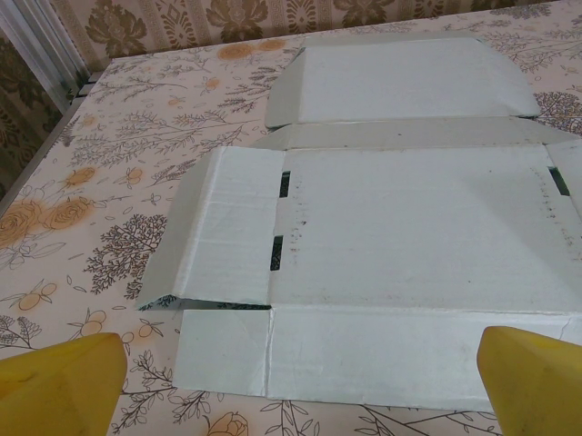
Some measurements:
- What is the depth value of the point at 59,391?
[A] 13.4 cm [B] 7.1 cm
- B
- In terms of distance from the camera, by what margin does the point at 228,156 exceed the point at 371,370?
[A] 10.0 cm [B] 7.0 cm [C] 4.8 cm
- B
- please estimate depth for the point at 219,319
[A] 50.6 cm [B] 16.5 cm [C] 28.9 cm
- B
- From where this photo was taken, how far away is the point at 300,328?
[A] 33.8 cm [B] 22.9 cm [C] 10.5 cm [D] 15.5 cm
- D
- What depth does the camera see the point at 381,261 at?
[A] 26.0 cm [B] 16.6 cm
- B
- Give me the range from the camera to the point at 366,255.
[A] 36.5 cm [B] 16.9 cm [C] 78.7 cm [D] 7.8 cm
- B
- how far is it the point at 228,156 to the point at 300,328
[A] 11.3 cm [B] 24.6 cm
- A
